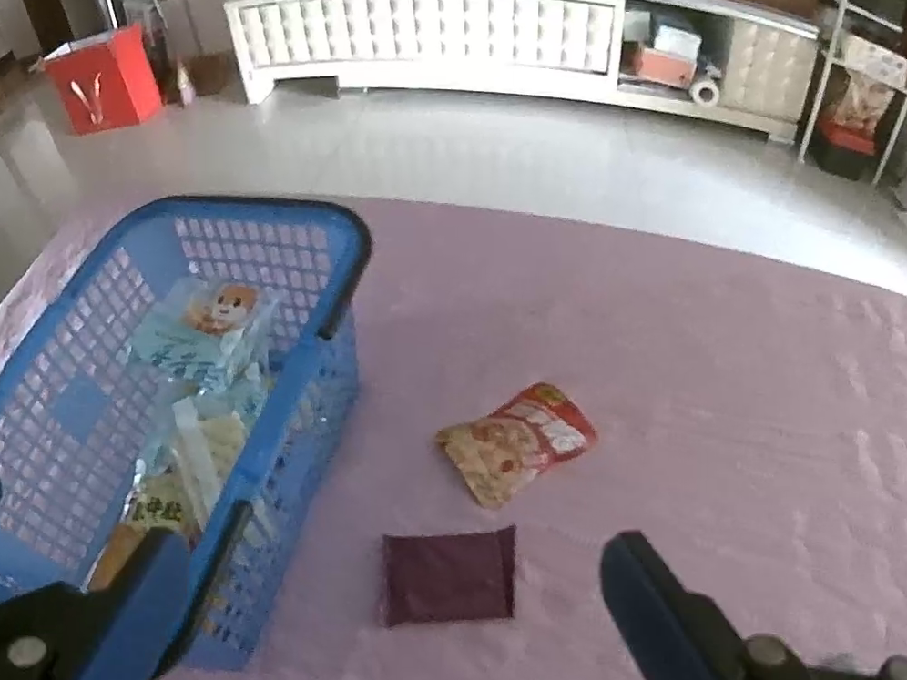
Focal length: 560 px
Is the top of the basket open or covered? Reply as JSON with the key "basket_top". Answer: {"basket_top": "open"}
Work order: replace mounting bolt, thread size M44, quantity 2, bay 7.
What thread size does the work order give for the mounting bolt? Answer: M44
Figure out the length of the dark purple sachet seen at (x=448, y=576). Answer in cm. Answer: Approximately 7.0 centimeters.
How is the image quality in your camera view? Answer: The image is somewhat soft and grainy, with a bright floor in the background.
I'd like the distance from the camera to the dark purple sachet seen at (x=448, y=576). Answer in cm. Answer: Approximately 28.1 centimeters.
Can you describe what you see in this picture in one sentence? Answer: A blue plastic basket holding packaged items stands on a pinkish covered surface beside a red-and-tan snack bag and a dark purple packet, with my two gripper fingers at the bottom edge and a white cabinet in the background.
